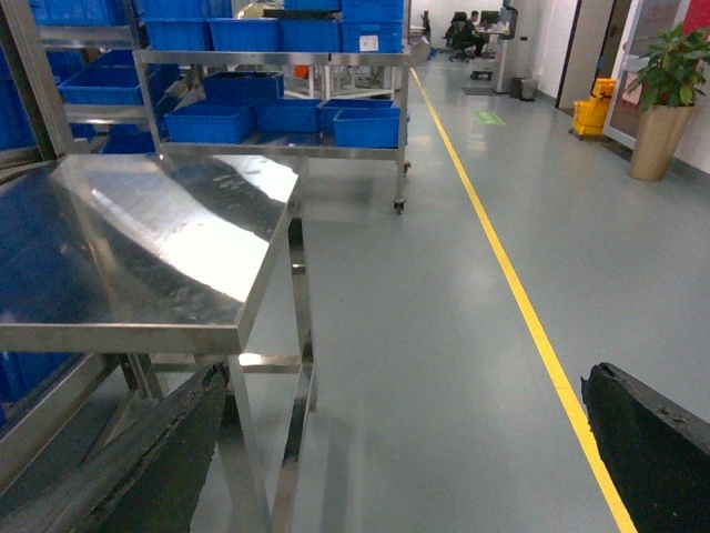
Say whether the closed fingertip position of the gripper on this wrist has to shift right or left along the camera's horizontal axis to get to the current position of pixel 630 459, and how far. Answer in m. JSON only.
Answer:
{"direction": "right", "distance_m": 0.043}

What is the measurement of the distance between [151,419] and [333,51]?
8.755 feet

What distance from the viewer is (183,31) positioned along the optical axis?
7.705ft

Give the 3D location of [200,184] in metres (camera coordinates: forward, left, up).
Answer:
(0.827, 0.304, 0.170)

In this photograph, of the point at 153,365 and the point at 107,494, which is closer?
the point at 107,494

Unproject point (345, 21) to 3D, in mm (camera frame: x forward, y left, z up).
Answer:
(2358, 98, 1353)

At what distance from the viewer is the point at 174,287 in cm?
51.8

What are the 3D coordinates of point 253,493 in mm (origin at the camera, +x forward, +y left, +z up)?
(612, 152, -299)

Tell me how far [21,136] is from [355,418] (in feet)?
3.62

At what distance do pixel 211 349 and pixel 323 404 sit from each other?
995mm

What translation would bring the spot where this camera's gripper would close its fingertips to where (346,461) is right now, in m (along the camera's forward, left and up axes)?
(1.129, 0.057, -0.489)

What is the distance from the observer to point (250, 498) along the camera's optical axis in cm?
61.9

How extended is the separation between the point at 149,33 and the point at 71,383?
2.06 m

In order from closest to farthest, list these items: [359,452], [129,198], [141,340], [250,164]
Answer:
[141,340]
[129,198]
[250,164]
[359,452]

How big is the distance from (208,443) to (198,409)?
0.01 meters

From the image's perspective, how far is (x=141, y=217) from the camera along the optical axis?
0.70 metres

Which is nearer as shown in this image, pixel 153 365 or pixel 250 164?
pixel 250 164

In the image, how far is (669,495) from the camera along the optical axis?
78 mm

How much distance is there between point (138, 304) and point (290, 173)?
17.98 inches

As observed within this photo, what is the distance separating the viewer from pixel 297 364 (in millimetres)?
1276

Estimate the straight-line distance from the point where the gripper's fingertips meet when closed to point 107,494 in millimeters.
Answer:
60

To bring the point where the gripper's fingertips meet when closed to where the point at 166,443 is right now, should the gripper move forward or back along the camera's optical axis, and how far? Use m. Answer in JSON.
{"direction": "back", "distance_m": 0.028}

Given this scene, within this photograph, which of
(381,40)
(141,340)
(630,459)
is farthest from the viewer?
(381,40)

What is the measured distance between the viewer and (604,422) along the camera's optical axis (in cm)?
9.4

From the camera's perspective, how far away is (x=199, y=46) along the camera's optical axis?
237.8 cm

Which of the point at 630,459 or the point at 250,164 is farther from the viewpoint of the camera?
the point at 250,164

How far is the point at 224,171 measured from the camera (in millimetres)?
891
